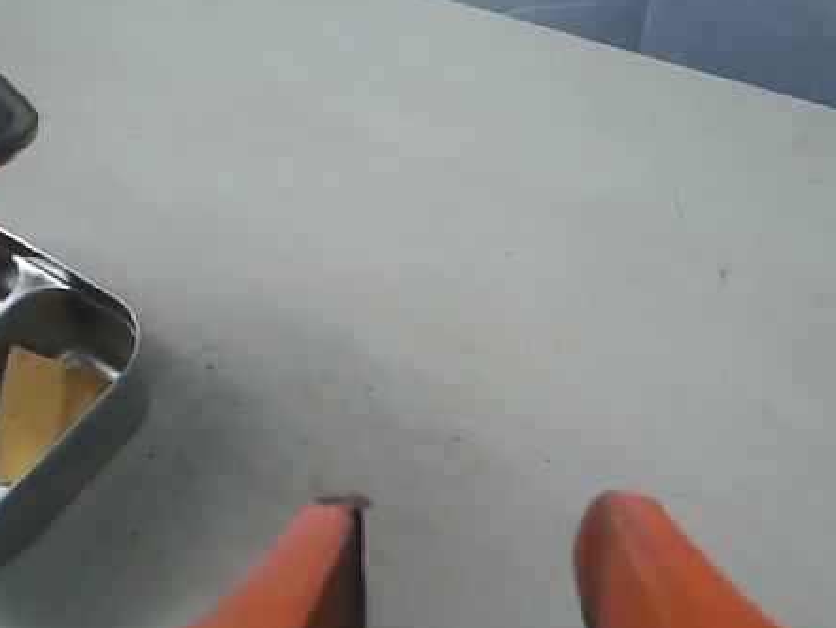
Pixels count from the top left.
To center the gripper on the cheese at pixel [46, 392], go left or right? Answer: Left.
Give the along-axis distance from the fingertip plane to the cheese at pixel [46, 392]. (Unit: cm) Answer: 32.0 cm.
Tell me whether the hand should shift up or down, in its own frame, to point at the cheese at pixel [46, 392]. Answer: Down.
